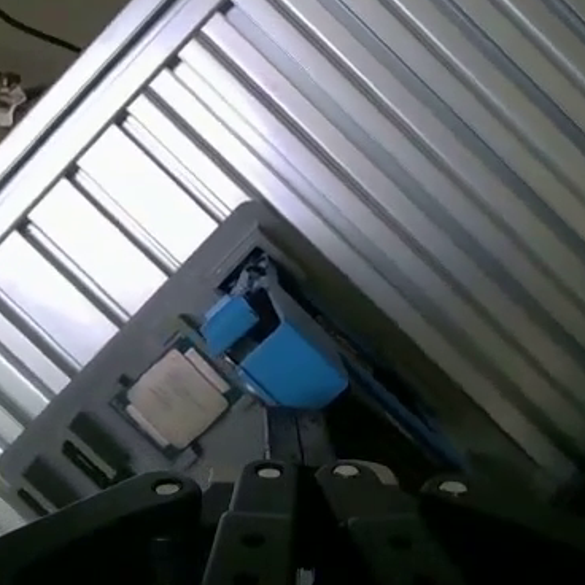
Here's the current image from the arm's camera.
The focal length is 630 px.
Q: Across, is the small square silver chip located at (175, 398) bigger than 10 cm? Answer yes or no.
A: no
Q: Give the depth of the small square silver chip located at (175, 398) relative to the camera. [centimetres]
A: 31.9 cm
